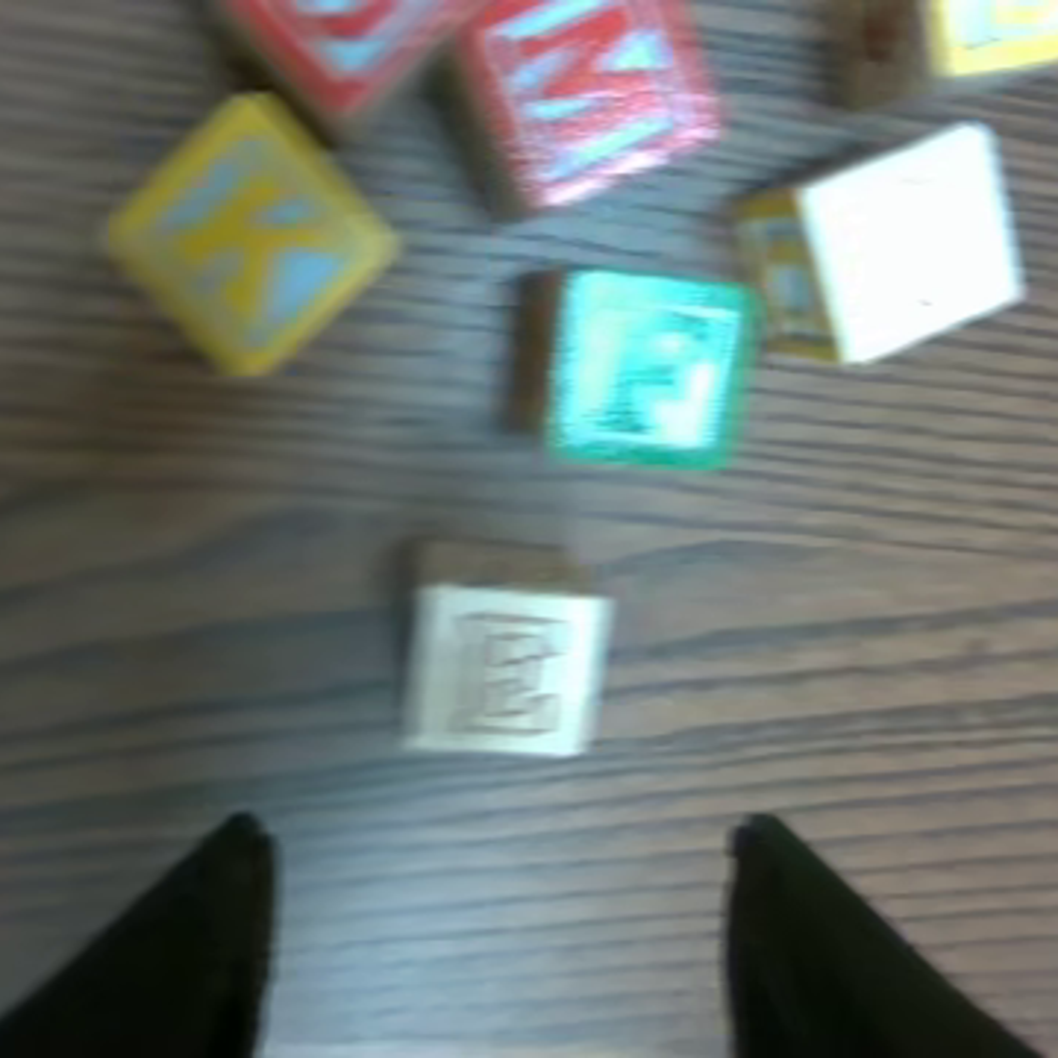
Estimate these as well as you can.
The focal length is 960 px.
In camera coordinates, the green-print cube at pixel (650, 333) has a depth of 147 mm.
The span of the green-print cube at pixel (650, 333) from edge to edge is 32 mm.
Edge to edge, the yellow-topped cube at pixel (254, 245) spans 32 mm.
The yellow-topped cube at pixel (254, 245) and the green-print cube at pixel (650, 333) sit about 61 mm from each other.
